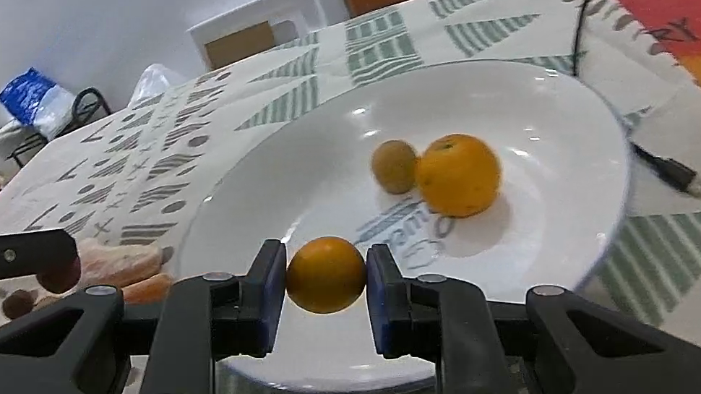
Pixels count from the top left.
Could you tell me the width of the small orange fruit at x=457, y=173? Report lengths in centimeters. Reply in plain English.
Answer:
About 3.7 cm, judging by the image.
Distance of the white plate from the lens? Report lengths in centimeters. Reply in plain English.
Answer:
Close to 29.7 cm.
